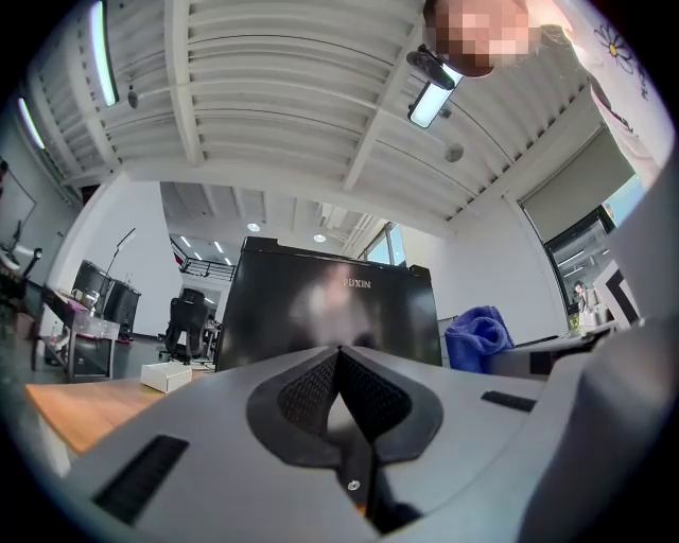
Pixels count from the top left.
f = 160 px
Which object has the greater depth, point (399, 247) or point (368, 207)?
[A] point (399, 247)
[B] point (368, 207)
A
Which lies at the greater depth: point (373, 210) or point (408, 349)?
[A] point (408, 349)
[B] point (373, 210)
B
Which of these two is further from the camera: point (310, 191), point (439, 310)?
[A] point (310, 191)
[B] point (439, 310)
B
Range to point (347, 303)?
[A] 0.13 m
[B] 0.06 m
[C] 0.26 m
C
What's the distance between point (399, 247) and point (373, 210)?
[A] 10.25 m
[B] 19.94 m
[C] 5.27 m
[D] 2.71 m
D
